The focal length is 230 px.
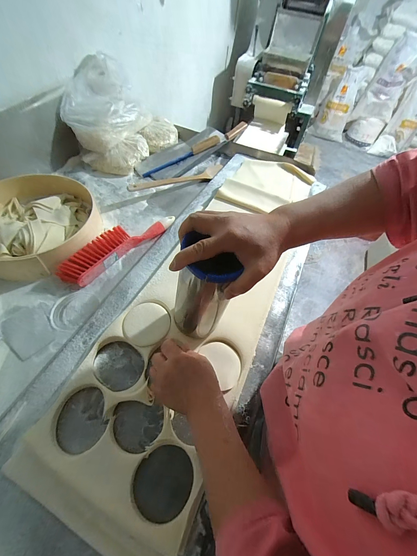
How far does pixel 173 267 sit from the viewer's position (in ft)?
0.923

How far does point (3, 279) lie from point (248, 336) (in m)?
0.538

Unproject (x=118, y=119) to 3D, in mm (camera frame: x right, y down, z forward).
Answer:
(-285, -503, 733)

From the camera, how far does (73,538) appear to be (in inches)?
11.90

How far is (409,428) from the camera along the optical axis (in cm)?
14.8

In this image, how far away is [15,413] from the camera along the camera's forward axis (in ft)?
1.215

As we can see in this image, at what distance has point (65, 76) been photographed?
687 mm

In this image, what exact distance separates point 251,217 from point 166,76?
140.1 centimetres

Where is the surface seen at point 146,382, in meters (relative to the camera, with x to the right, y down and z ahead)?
(-0.106, 0.177, 0.402)

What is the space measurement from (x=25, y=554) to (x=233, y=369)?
0.345 m

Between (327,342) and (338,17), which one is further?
(338,17)

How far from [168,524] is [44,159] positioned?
880 mm

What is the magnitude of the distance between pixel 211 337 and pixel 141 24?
1.257 meters

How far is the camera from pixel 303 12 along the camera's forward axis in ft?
4.533

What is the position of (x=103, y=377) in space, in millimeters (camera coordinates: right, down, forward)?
(-182, 173, 410)

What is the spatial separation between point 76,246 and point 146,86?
44.82 inches

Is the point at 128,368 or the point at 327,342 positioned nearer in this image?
the point at 327,342

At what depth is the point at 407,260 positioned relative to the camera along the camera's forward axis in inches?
8.74

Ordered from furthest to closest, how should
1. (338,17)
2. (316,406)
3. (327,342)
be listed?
(338,17), (327,342), (316,406)

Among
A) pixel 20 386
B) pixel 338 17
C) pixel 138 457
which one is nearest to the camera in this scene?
pixel 138 457

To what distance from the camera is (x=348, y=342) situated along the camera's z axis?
0.679 ft

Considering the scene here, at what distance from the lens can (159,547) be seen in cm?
29.9

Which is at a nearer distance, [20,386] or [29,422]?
[29,422]
